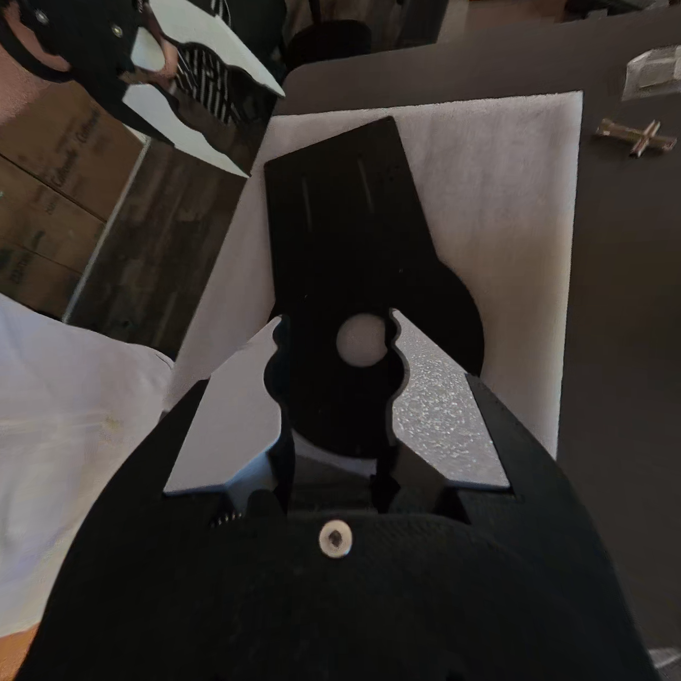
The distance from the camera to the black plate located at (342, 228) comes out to 9 in.
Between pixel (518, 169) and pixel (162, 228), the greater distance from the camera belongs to pixel (162, 228).
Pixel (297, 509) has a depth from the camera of 7 in.
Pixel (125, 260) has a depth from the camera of 75 in.
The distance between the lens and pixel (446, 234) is 9 in.
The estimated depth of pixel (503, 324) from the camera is 7 in.
